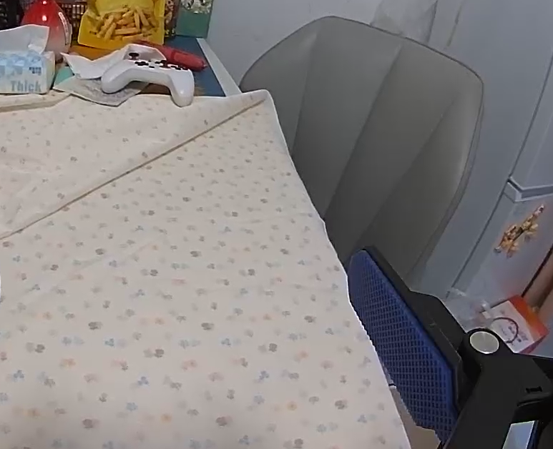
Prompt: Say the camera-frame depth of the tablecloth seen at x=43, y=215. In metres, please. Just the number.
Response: 0.397

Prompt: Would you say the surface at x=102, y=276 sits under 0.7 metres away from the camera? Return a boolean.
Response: True

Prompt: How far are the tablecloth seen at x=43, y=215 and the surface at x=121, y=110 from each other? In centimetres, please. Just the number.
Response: 27.2

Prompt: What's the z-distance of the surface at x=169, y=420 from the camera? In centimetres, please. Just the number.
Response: 28.0

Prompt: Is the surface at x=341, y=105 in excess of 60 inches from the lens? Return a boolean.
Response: False

